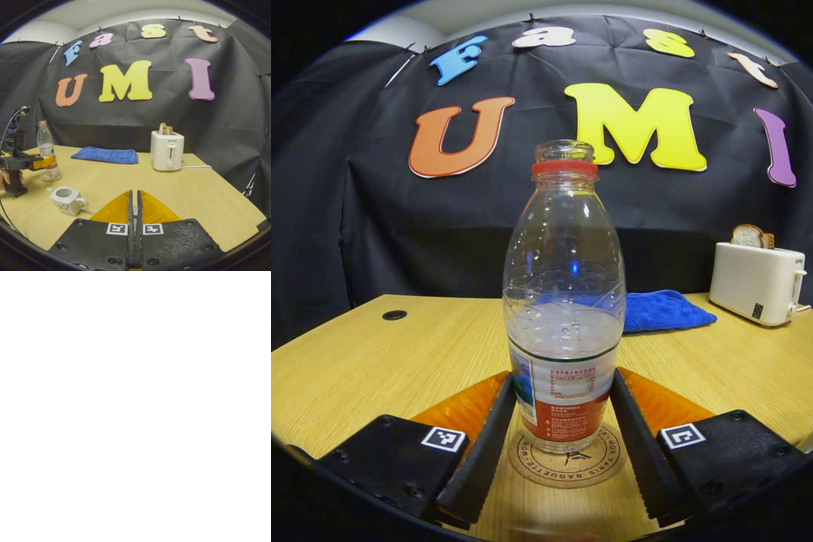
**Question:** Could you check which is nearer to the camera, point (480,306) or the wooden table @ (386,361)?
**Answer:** The wooden table @ (386,361).

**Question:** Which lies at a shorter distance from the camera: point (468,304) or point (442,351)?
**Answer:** Point (442,351).

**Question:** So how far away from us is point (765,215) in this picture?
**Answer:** About 40.0 cm.

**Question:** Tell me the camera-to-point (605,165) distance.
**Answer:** About 45.0 cm.

